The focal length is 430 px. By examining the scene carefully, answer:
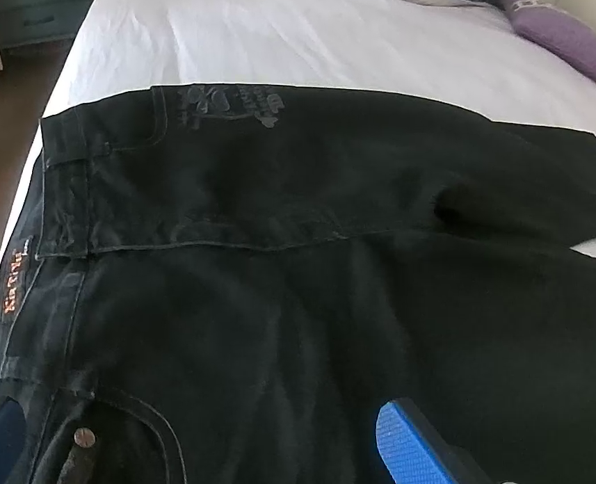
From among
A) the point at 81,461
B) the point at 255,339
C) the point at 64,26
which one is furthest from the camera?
the point at 64,26

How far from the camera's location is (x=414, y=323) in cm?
27.5

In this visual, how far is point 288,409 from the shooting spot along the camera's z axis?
21.5 cm

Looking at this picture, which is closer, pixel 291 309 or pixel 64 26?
pixel 291 309

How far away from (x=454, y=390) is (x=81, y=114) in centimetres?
36.5

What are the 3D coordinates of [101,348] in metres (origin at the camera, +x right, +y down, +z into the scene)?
(-0.105, 0.057, 0.211)

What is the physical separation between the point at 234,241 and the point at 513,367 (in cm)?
22.0

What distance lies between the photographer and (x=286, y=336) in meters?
0.246

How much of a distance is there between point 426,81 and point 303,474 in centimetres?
59.9

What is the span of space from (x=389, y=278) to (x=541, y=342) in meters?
0.142

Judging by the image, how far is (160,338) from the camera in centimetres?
22.6

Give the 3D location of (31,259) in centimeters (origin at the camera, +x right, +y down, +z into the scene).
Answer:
(-17.1, 0.8, 24.1)

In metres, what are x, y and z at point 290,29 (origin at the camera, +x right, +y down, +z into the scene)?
(0.003, -0.365, 0.679)

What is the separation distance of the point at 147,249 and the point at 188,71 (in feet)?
1.097

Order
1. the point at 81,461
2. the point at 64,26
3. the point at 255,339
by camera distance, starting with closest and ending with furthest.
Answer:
the point at 81,461, the point at 255,339, the point at 64,26

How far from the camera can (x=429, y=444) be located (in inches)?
3.58

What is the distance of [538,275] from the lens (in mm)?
343

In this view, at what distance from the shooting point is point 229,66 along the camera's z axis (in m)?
0.537

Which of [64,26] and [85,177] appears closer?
[85,177]

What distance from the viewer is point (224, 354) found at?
0.230 metres

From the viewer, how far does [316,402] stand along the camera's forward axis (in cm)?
22.1

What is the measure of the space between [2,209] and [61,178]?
42.88 inches
